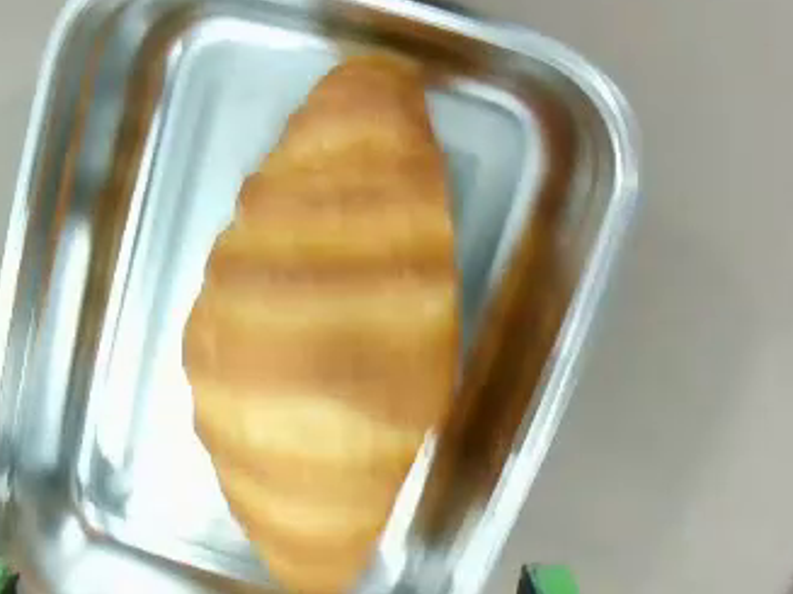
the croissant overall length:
11.1 cm
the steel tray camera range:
22.1 cm
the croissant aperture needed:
6.6 cm
